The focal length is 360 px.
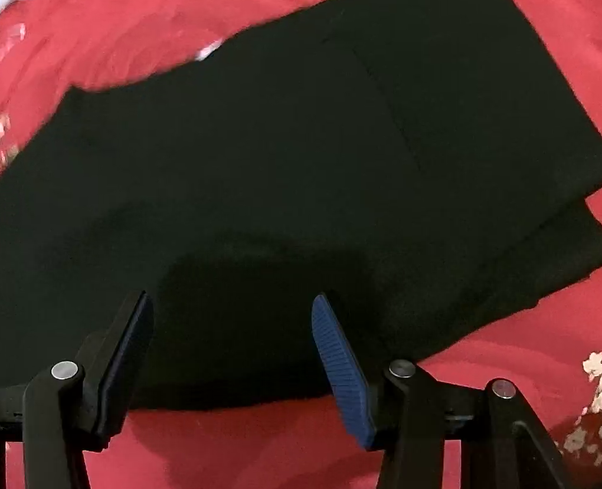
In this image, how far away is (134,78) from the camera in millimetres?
226

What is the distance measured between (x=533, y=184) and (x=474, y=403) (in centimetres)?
11.1

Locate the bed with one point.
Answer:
[558, 431]

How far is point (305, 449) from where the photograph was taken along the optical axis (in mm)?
154

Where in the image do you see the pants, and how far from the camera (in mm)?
(262, 177), 176 mm

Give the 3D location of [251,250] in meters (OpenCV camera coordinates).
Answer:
(-0.024, 0.003, 0.171)

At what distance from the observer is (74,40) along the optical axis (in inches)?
10.38

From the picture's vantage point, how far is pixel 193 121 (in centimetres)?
19.1

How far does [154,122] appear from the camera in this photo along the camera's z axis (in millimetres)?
199

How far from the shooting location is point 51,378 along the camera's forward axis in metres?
0.063

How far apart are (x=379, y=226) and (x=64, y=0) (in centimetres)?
50.9

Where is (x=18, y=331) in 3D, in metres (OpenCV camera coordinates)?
(-0.202, 0.072, 0.202)

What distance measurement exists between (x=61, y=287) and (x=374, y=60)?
236mm

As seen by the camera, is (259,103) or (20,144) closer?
(259,103)

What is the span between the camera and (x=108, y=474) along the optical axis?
6.70 inches

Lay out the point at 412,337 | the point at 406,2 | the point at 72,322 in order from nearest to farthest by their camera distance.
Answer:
the point at 412,337
the point at 406,2
the point at 72,322

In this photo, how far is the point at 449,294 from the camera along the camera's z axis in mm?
145

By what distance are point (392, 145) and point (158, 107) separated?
5.56 inches

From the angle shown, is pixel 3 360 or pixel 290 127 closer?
pixel 290 127

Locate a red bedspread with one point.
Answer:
(549, 371)
